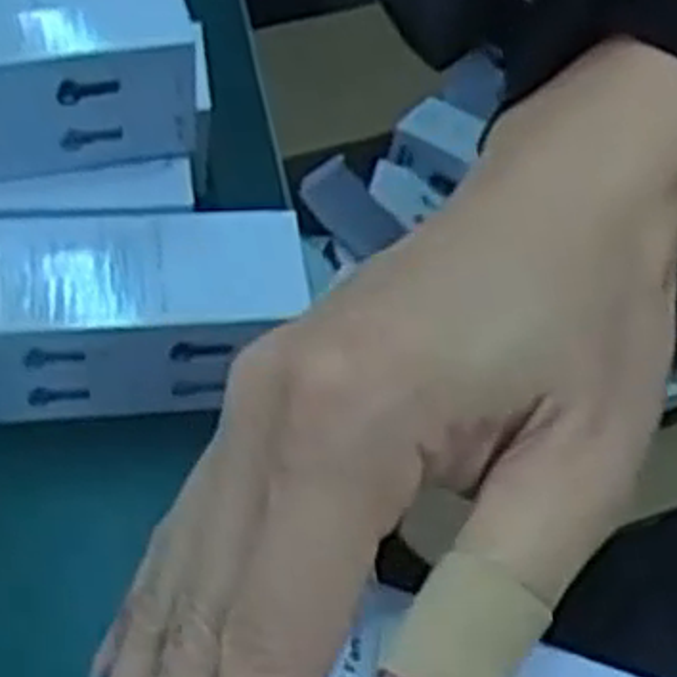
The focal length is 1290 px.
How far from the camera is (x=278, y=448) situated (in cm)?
21.4

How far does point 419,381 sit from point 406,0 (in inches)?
4.03

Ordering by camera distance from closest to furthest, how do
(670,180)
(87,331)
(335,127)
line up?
(670,180), (87,331), (335,127)

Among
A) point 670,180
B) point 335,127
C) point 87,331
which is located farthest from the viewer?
point 335,127

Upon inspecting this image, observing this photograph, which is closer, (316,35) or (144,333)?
(144,333)

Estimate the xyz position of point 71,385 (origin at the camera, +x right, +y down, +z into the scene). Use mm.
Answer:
(-129, 23, 620)

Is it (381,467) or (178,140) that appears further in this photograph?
(178,140)

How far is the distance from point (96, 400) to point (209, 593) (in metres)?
0.42

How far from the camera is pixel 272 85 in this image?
4.261 ft

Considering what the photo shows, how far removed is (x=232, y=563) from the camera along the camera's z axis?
0.22 metres

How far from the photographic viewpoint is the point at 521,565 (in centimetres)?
21.2

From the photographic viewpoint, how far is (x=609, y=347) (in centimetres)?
22.9

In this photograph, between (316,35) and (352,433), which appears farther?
(316,35)

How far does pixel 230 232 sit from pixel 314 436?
436 millimetres

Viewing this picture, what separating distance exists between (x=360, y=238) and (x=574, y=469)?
99.5cm

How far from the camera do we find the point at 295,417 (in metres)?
0.21

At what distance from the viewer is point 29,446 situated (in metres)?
0.63

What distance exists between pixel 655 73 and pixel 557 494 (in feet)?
0.33

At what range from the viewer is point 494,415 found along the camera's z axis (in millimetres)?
216

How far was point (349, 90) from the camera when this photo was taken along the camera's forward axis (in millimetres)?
1338

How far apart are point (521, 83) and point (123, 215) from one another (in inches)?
15.05

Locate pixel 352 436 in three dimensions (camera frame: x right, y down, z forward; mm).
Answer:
(2, 16, 211)

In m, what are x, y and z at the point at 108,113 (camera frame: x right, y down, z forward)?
(-0.111, -0.108, 0.621)
